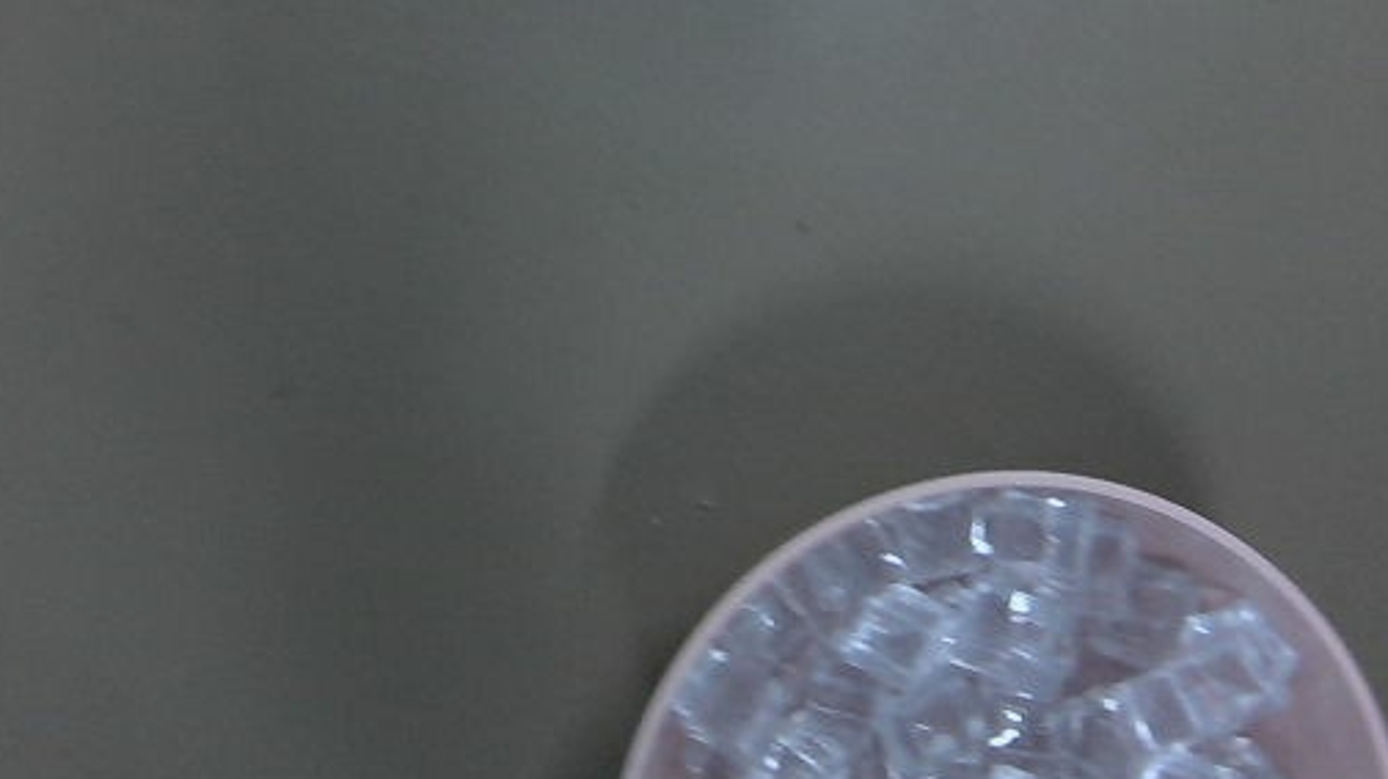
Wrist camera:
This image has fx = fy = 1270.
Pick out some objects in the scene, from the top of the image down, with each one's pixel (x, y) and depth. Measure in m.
1. clear plastic cube: [929, 540]; 0.329 m
2. clear plastic cube: [835, 576]; 0.326 m
3. clear plastic cube: [1160, 598]; 0.341 m
4. clear plastic cube: [1240, 623]; 0.332 m
5. clear plastic cube: [896, 628]; 0.336 m
6. clear plastic cube: [766, 631]; 0.332 m
7. clear plastic cube: [1017, 637]; 0.344 m

